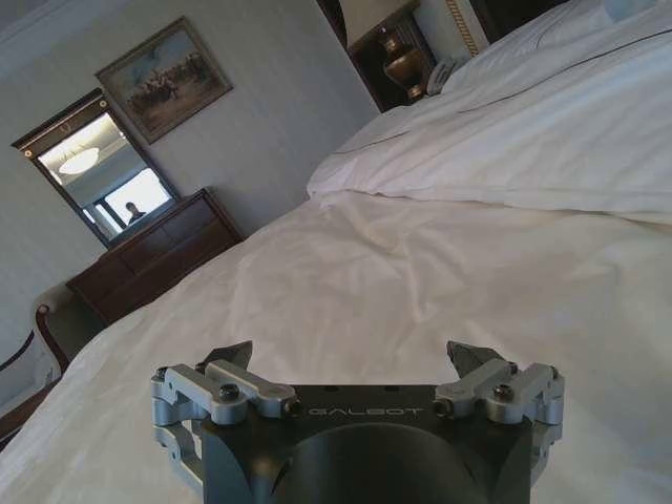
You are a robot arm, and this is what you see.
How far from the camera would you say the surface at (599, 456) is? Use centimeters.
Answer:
It's roughly 20.0 cm from the lens.
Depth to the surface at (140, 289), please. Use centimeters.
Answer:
Somewhere near 292.6 cm.
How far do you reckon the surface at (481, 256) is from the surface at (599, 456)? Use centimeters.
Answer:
The distance is about 25.3 cm.
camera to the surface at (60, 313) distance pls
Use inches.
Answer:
108.9 in from the camera.
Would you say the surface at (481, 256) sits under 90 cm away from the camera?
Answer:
yes
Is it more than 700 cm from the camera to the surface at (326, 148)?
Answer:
no
